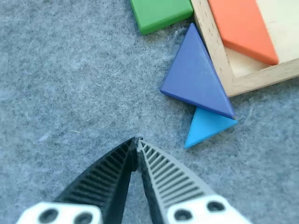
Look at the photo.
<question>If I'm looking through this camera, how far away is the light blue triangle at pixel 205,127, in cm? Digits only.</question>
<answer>12.2</answer>
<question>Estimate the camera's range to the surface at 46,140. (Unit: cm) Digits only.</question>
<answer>14.7</answer>
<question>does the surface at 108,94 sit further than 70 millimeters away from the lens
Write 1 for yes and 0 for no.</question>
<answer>1</answer>
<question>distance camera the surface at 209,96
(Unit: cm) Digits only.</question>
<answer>11.5</answer>
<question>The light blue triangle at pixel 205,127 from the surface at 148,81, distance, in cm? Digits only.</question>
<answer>4.8</answer>
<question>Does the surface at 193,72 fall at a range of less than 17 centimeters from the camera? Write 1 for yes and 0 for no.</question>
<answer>1</answer>
